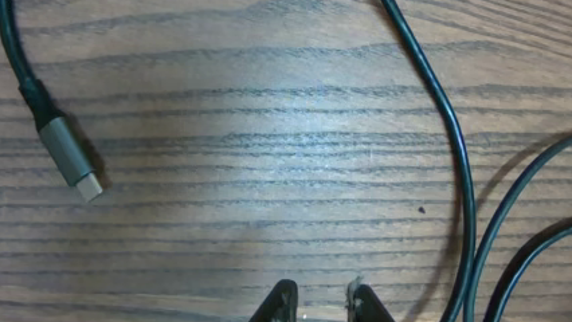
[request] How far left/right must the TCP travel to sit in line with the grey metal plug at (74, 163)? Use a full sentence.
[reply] The off-center distance of the grey metal plug at (74, 163) from the gripper centerline is 8.1 centimetres left.
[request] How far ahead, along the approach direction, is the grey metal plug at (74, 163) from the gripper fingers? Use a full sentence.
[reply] The axial distance from the jaws to the grey metal plug at (74, 163) is 5.2 centimetres.
